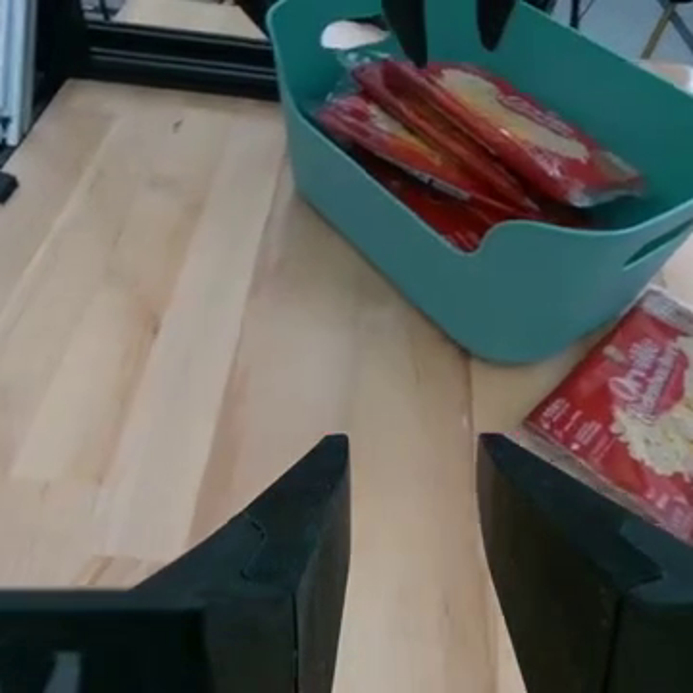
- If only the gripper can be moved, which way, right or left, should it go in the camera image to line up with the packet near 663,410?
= right
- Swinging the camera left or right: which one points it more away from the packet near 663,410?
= left
